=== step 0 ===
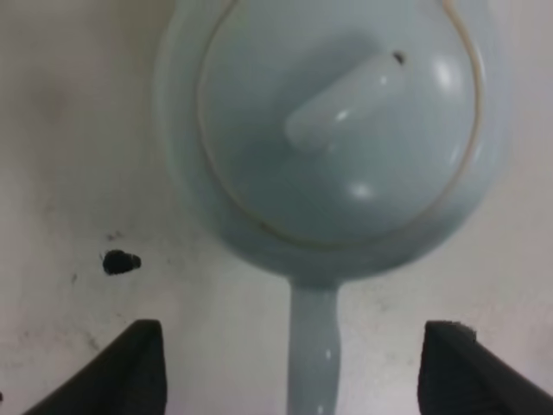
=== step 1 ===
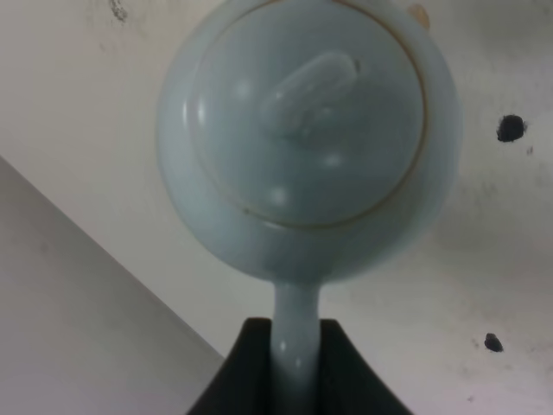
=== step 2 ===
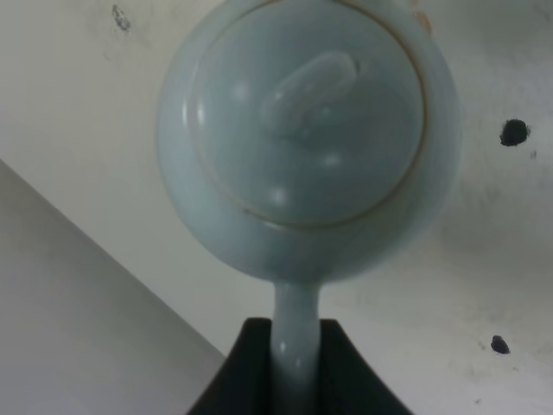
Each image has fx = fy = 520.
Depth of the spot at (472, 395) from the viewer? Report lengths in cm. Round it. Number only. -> 28
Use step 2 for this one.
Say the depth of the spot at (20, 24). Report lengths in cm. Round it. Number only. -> 30
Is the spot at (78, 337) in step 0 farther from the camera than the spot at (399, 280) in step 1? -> Nope
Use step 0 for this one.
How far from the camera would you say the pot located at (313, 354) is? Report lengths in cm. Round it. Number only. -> 17
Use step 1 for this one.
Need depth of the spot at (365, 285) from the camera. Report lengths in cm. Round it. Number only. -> 28
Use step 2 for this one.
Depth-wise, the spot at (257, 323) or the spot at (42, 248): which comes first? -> spot at (257, 323)
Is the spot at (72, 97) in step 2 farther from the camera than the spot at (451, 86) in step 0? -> Yep
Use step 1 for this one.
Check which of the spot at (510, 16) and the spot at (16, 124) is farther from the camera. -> spot at (16, 124)
